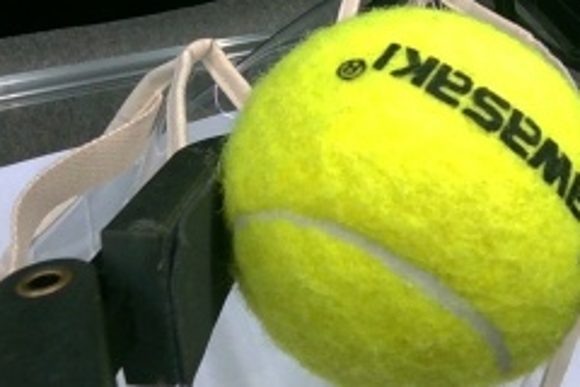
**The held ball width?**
6.1 cm

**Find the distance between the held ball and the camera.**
6.9 cm

